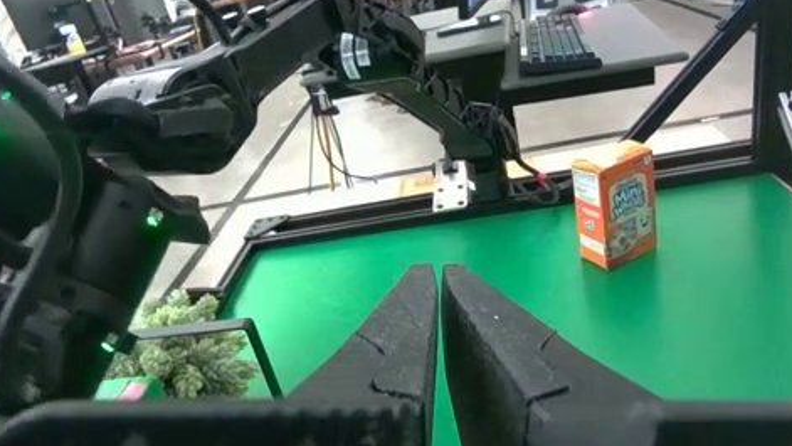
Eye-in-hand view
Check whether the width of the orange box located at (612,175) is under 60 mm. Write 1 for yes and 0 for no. 0
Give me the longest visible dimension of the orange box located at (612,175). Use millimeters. 129
